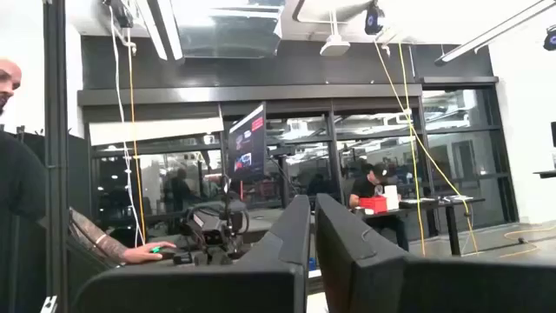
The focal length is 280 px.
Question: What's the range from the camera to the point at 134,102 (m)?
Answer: Depth: 2.96 m.

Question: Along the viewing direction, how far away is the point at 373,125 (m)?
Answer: 3.69 m.

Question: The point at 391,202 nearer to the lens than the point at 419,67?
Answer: Yes

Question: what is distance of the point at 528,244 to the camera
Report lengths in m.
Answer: The depth is 3.14 m.

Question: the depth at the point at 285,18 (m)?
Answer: It's about 3.05 m away.

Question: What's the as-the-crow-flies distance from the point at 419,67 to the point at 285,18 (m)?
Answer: They're about 1.95 m apart.

